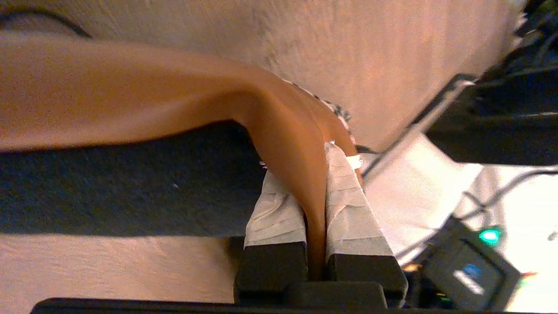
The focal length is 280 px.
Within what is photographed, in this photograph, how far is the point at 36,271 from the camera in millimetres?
514

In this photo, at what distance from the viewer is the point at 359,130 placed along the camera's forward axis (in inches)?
41.81

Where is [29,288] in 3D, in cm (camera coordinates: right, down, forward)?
(-46.0, 23.5, 51.4)

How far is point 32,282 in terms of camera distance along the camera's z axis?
514mm

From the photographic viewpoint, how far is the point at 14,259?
0.49 meters

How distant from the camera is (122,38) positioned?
20.45 inches

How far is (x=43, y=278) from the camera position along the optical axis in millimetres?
524

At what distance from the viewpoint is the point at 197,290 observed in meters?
0.74

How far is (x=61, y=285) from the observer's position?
546mm

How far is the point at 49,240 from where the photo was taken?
1.685 ft

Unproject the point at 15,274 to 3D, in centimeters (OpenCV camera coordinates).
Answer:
(-46.7, 20.2, 49.4)

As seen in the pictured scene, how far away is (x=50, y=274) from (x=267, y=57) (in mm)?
667

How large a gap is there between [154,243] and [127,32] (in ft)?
1.47

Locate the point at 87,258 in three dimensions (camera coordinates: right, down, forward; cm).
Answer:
(-38.9, 19.9, 56.5)
